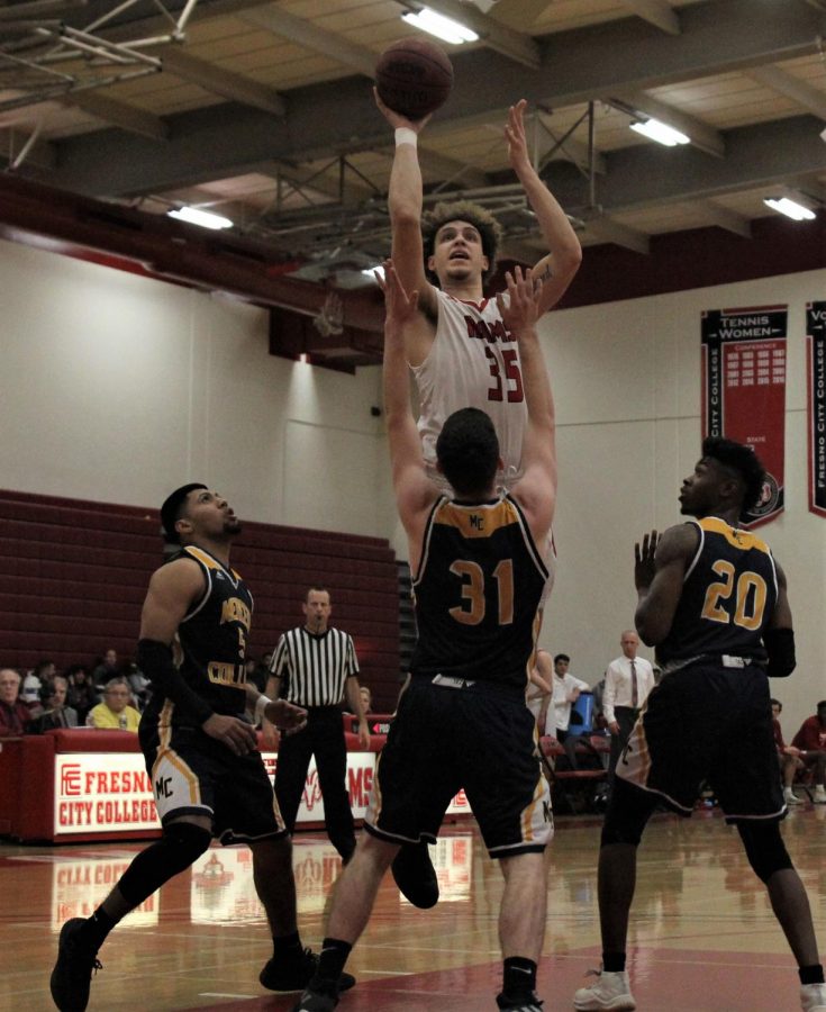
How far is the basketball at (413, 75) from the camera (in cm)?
515.2
